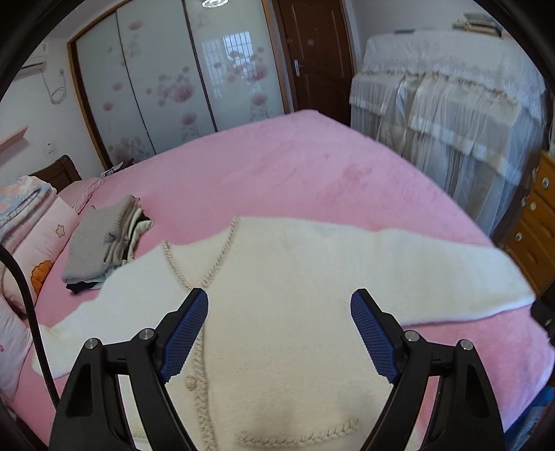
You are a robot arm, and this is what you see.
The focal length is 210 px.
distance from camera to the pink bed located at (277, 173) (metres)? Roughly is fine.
0.64 m or so.
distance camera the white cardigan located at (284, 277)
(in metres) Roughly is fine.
Approximately 0.34 m.
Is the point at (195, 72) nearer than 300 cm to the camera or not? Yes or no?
yes
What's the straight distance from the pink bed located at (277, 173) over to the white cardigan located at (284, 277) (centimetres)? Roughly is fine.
About 39 cm, straight-line.
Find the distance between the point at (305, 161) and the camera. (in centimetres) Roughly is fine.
It's roughly 66 cm from the lens.
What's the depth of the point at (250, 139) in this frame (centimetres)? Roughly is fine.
That's 100 cm.
